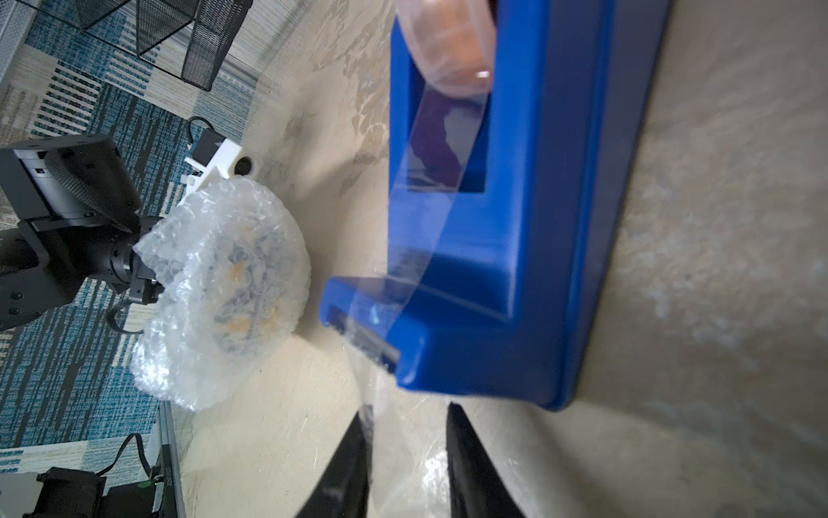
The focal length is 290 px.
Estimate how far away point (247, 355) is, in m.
0.184
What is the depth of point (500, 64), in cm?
6.4
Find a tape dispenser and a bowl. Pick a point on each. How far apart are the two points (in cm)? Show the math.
Tape dispenser: pixel (537, 223), depth ≈ 6.6 cm
Bowl: pixel (250, 279), depth ≈ 17.6 cm
Difference in the image plane ≈ 12.7 cm
Depth difference = 17.6 - 6.6 = 11.0 cm
Straight-line distance = √(difference in the image plane² + depth difference²) = √(12.7² + 11.0²) = 16.8 cm
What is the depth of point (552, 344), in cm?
7.9
